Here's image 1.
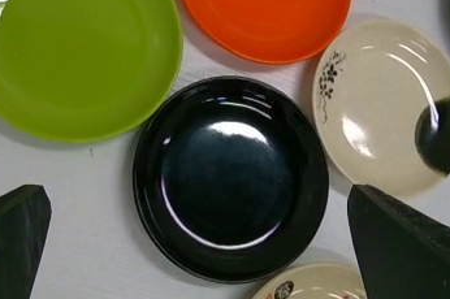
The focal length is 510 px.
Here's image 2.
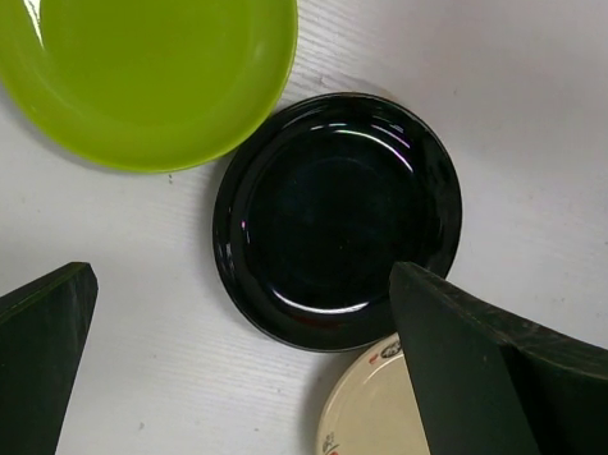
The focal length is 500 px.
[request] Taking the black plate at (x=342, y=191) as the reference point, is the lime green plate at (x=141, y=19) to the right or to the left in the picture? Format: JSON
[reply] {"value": "left"}
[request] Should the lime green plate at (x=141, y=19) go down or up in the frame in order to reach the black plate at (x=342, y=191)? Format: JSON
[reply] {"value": "down"}
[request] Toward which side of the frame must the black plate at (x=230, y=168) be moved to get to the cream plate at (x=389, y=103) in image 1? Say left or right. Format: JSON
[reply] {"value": "right"}
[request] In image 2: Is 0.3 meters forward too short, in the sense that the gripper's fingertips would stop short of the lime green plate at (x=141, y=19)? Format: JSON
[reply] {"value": false}
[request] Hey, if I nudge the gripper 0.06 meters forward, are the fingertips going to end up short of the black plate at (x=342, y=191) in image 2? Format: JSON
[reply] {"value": true}
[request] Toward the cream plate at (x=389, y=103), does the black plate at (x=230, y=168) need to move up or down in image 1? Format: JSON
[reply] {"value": "up"}
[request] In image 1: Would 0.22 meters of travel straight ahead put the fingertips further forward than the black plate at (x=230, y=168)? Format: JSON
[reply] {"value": true}
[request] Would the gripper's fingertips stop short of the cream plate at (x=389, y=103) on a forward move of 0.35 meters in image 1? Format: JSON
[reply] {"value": false}
